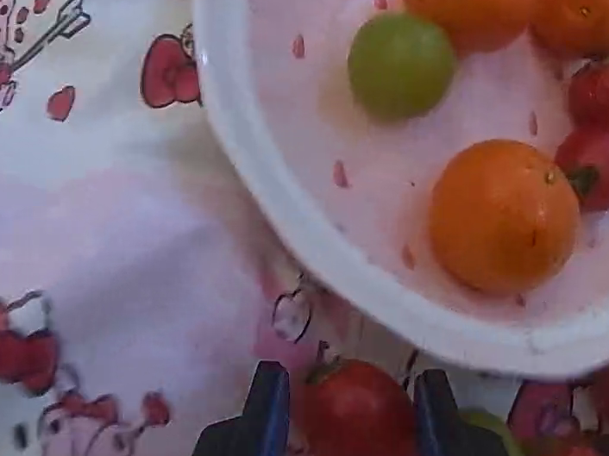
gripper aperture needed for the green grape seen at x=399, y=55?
The green grape seen at x=399, y=55: about 3.1 cm.

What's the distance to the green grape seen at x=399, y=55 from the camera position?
14.0 cm, roughly.

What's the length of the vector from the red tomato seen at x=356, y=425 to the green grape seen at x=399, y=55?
That's roughly 9.7 cm.

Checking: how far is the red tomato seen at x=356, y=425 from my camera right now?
Approximately 11.3 cm.

